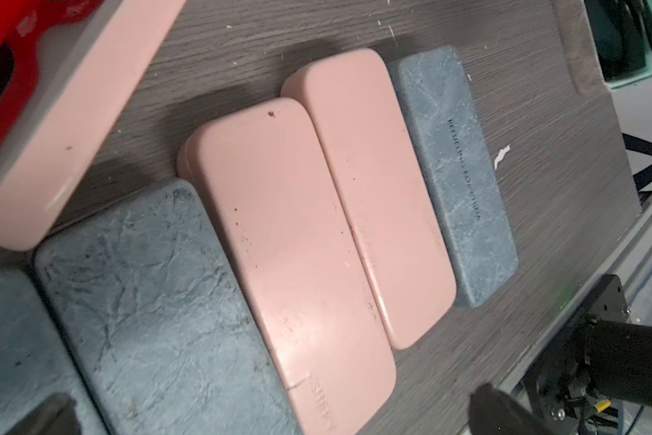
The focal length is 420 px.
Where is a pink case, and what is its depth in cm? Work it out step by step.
Pixel: (342, 89)
Opposite edges: (324, 60), (438, 319)
Size in the image = sqrt((438 - 324)^2 + (319 - 60)^2) = 283 px
Real size: about 16.0 cm
Depth = focal length * real size / size in the image = 420 * 16.0 / 283 = 23.7 cm
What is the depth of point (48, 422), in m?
0.084
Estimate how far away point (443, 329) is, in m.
0.300
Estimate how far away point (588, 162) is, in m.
0.464
